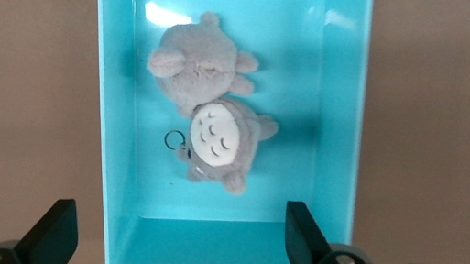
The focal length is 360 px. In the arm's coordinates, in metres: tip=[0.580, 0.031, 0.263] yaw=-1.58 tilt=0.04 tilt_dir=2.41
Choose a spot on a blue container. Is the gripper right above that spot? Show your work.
Blue container: at (293, 5)
Spot straight below the gripper: (198, 123)
Offset right in the picture ≈ 0.111 m
Offset up in the picture ≈ 0.124 m
Picture right, in the arm's axes = (cos(yaw), sin(yaw)) = (cos(-1.58), sin(-1.58)) = (-0.009, -1.000)
Picture up, in the arm's axes = (-sin(yaw), cos(yaw)) = (1.000, -0.009)
Move = offset right × picture right + offset up × picture up = 0.111 × (-0.009, -1.000) + 0.124 × (1.000, -0.009) = (0.123, -0.112) m
New position = tip + move = (0.580, 0.031) + (0.123, -0.112) = (0.703, -0.081) m
Distance to move = √(0.123² + (-0.112)²) = 0.166 m
Lined up (within 0.02 m)? 0.166 ≥ 0.02, so no
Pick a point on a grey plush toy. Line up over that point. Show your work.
Grey plush toy: at (225, 131)
Spot straight below the gripper: (198, 123)
Offset right in the picture ≈ 0.028 m
Offset up in the picture ≈ -0.007 m
Picture right, in the arm's axes = (cos(yaw), sin(yaw)) = (cos(-1.58), sin(-1.58)) = (-0.009, -1.000)
Picture up, in the arm's axes = (-sin(yaw), cos(yaw)) = (1.000, -0.009)
Move = offset right × picture right + offset up × picture up = 0.028 × (-0.009, -1.000) + (-0.007) × (1.000, -0.009) = (-0.007, -0.028) m
New position = tip + move = (0.580, 0.031) + (-0.007, -0.028) = (0.573, 0.003) m
Distance to move = √((-0.007)² + (-0.028)²) = 0.029 m
Lined up before moving (within 0.02 m)? 0.029 ≥ 0.02, so no
